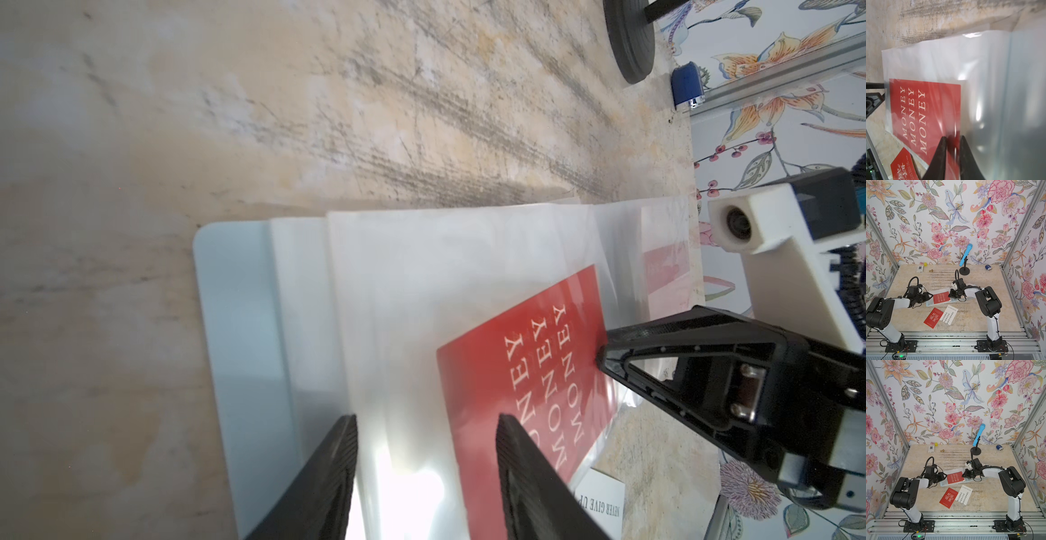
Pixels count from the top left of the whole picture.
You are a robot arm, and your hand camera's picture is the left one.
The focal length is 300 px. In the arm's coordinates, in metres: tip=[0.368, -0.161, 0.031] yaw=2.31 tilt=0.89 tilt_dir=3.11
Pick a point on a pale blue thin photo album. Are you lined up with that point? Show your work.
Pale blue thin photo album: at (235, 326)
Spot straight below the gripper: (406, 423)
Error right in the picture ≈ -0.050 m
Error up in the picture ≈ 0.032 m
Picture right, in the arm's axes = (cos(yaw), sin(yaw)) = (cos(2.31), sin(2.31)) = (-0.674, 0.739)
Picture up, in the arm's axes = (-sin(yaw), cos(yaw)) = (-0.739, -0.674)
Move = error right × picture right + error up × picture up = -0.050 × (-0.674, 0.739) + 0.032 × (-0.739, -0.674) = (0.010, -0.059) m
Goal = tip + move = (0.368, -0.161) + (0.010, -0.059) = (0.378, -0.220) m
Length of the move = √(0.010² + (-0.059)²) = 0.060 m
Lined up (within 0.02 m)? 0.060 ≥ 0.02, so no
